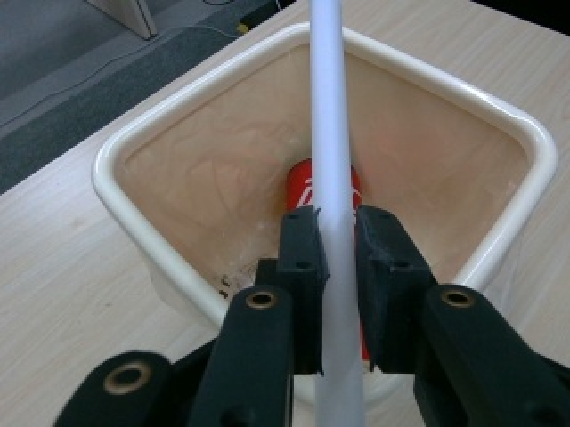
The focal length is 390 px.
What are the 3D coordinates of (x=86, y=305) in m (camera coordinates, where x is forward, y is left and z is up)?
(0.300, 0.151, -0.070)

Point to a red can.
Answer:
[303,182]

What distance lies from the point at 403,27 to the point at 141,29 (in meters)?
1.441

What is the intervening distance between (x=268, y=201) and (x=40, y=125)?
140.8 cm

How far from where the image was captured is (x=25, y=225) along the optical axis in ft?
1.142

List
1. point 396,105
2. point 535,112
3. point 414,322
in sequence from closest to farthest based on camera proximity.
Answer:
1. point 414,322
2. point 396,105
3. point 535,112

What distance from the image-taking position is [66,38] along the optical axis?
1.661 m

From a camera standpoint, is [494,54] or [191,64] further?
[191,64]

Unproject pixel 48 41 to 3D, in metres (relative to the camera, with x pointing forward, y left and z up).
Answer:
(1.661, 0.990, 0.724)

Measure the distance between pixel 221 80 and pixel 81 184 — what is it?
23.3 cm

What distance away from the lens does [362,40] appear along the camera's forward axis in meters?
0.205

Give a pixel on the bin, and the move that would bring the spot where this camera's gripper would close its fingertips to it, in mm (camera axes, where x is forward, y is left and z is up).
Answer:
(120, 161), offset (63, 90, 30)

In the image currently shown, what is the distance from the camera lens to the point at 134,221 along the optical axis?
0.151 meters

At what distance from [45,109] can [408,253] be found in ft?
5.424

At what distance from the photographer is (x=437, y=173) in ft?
0.752

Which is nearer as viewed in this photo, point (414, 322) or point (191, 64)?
point (414, 322)

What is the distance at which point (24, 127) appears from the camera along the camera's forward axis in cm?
138.2

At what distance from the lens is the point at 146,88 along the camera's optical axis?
1.442 meters

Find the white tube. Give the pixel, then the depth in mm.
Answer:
(332, 134), 117 mm

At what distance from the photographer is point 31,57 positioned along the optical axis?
1.608m
